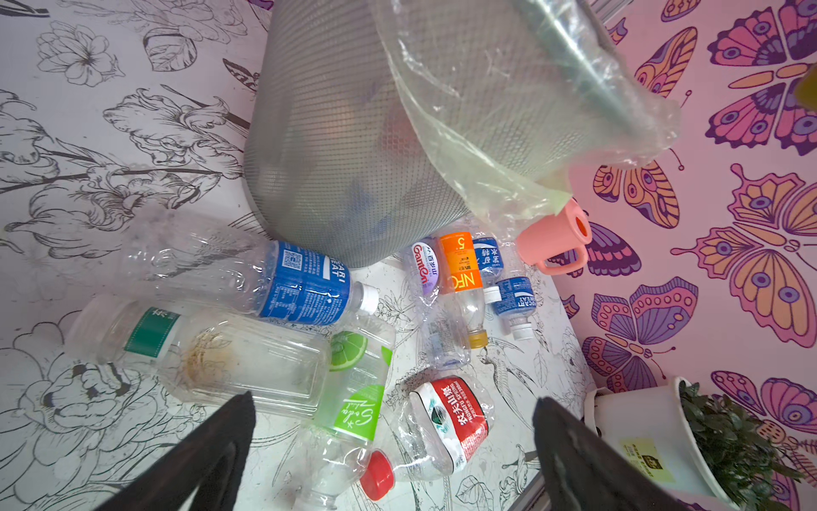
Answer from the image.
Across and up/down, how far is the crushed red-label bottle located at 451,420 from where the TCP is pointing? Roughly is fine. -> right 6cm, down 21cm
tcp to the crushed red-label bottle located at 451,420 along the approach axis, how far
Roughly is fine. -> 14cm
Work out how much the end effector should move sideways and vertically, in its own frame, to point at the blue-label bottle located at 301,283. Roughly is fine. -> left 8cm, down 5cm
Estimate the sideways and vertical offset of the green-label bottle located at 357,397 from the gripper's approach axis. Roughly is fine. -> left 3cm, down 13cm
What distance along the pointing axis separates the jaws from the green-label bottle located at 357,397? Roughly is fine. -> 10cm
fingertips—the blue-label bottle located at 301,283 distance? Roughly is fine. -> 17cm
